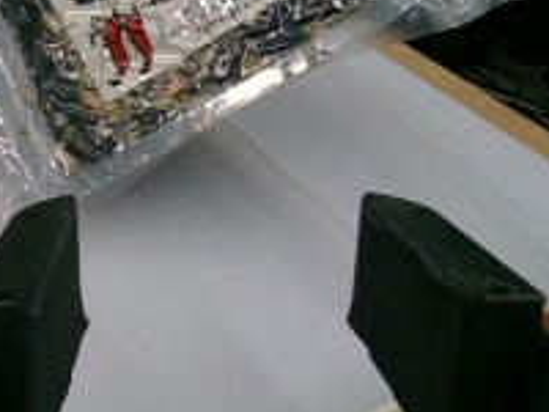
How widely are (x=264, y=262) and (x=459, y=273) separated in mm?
235

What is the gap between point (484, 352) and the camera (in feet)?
0.251

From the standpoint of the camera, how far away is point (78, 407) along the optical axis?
0.228 meters

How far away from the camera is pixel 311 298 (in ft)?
0.989

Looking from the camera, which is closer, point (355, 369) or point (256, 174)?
point (355, 369)

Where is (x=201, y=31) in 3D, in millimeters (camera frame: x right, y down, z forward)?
(-36, -85, 287)

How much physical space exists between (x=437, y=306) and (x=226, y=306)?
212 mm

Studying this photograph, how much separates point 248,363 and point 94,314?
0.236 feet

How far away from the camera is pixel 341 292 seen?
0.310m

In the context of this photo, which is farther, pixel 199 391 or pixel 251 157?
pixel 251 157

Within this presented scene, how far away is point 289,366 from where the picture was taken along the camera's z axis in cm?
27.0

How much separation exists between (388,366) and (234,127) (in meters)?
0.310

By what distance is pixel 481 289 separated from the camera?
0.076 meters

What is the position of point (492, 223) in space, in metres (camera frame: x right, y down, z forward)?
(0.126, 0.010, 0.382)

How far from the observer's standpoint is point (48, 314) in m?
0.072

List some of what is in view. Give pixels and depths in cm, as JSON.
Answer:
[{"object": "bag", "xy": [177, 9], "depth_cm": 29.0}]

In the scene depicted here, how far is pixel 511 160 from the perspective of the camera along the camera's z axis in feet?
1.440

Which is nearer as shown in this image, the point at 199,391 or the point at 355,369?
the point at 199,391
